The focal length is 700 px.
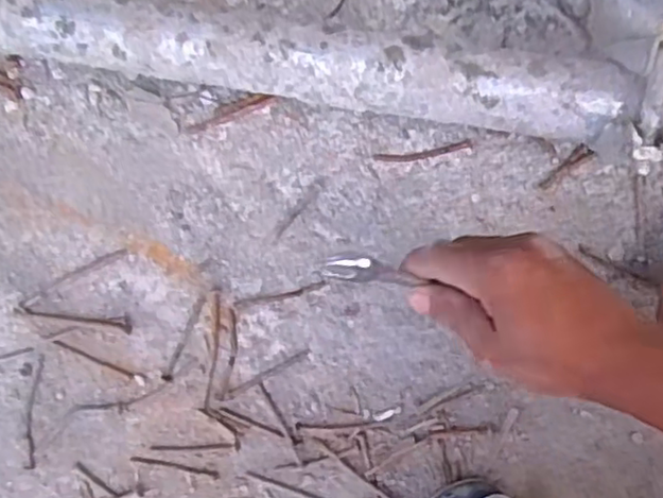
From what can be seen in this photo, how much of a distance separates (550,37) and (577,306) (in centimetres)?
24.1

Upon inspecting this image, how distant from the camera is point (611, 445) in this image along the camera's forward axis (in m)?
0.517

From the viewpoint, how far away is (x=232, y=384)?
0.554 metres

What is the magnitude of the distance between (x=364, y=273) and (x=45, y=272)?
1.023ft

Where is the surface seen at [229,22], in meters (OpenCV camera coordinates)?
(-0.060, -0.133, 0.436)

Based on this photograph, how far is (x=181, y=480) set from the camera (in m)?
0.564

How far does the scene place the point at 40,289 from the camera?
57.4 cm

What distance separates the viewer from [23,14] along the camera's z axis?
0.451 m

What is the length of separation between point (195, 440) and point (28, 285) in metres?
0.185

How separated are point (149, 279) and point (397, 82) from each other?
26.2 centimetres

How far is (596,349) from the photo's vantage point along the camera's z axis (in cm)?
32.7

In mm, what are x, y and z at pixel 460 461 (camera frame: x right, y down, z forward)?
(103, 170, 533)

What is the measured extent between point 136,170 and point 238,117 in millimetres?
92

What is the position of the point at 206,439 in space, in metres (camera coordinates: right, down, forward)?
(-0.102, 0.158, 0.563)

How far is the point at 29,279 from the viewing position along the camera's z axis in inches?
22.60

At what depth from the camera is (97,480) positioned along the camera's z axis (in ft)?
1.895

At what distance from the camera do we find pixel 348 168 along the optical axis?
53.4 centimetres

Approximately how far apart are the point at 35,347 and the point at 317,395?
0.779 ft
